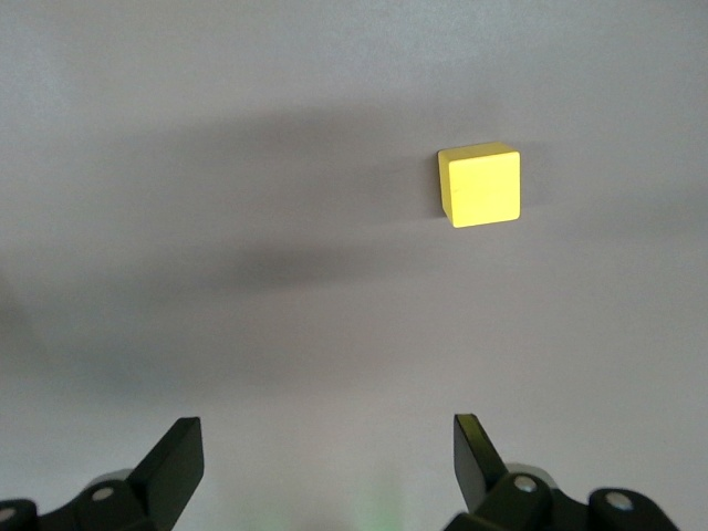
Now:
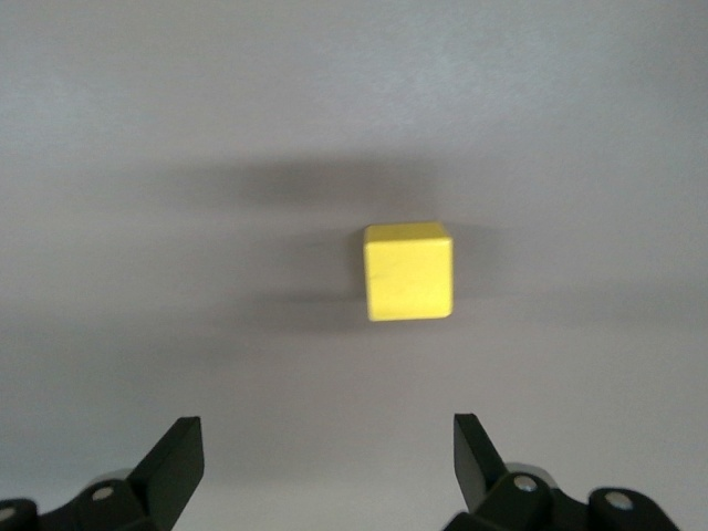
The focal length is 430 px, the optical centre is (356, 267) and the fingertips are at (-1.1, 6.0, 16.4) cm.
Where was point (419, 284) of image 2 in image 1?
[494, 194]
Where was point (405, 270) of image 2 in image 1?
[481, 182]
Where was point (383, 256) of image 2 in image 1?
[462, 172]
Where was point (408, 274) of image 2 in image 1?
[484, 186]
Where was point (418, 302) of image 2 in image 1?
[493, 209]
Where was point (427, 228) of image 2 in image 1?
[494, 146]
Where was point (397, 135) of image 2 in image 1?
[462, 67]
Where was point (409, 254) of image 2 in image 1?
[485, 169]
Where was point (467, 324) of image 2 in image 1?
[527, 228]
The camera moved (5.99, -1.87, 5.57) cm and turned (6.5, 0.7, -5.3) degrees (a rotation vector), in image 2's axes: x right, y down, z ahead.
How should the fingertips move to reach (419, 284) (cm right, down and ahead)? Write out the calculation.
Same point in image 1: (494, 194)
Lens distortion: small
With the camera's turn undone = (494, 194) rotated by (-6.5, -0.7, 5.3) degrees = (491, 256)
Disparity in x = 491 - 419 = 72 px
Pixels from centre = 491 - 356 = 135 px
Depth = (focal length · move right - pixels from centre · move ahead) / disparity = (430 · 5.99 - 135 · 5.57) / 72 = (2575.7 - 751.95) / 72 = 1823.75 / 72 = 25.3 cm
Right of the camera = (x - centre x) · depth / focal length = (419 - 356) · 25.3 / 430 = 3.7 cm
Down from the camera = (y - centre y) · depth / focal length = (284 - 267) · 25.3 / 430 = 1.0 cm
From the fingertips = (right, down, depth) - fingertips = (3.7, 1.0, 25.3) - (-1.1, 6.0, 16.4) = (4.8, -5.0, 8.9) cm
Between the fingers? no
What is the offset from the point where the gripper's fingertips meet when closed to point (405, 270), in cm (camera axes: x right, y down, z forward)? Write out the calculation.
Same point in image 1: (481, 182)
Lens distortion: small
With the camera's turn undone = (481, 182) rotated by (-6.5, -0.7, 5.3) degrees = (479, 243)
Disparity in x = 479 - 405 = 74 px
Pixels from centre = 479 - 356 = 123 px
Depth = (focal length · move right - pixels from centre · move ahead) / disparity = (430 · 5.99 - 123 · 5.57) / 74 = (2575.7 - 685.11) / 74 = 1890.59 / 74 = 25.5 cm
Right of the camera = (x - centre x) · depth / focal length = (405 - 356) · 25.5 / 430 = 2.9 cm
Down from the camera = (y - centre y) · depth / focal length = (270 - 267) · 25.5 / 430 = 0.2 cm
From the fingertips = (right, down, depth) - fingertips = (2.9, 0.2, 25.5) - (-1.1, 6.0, 16.4) = (4.0, -5.8, 9.1) cm
Between the fingers? no
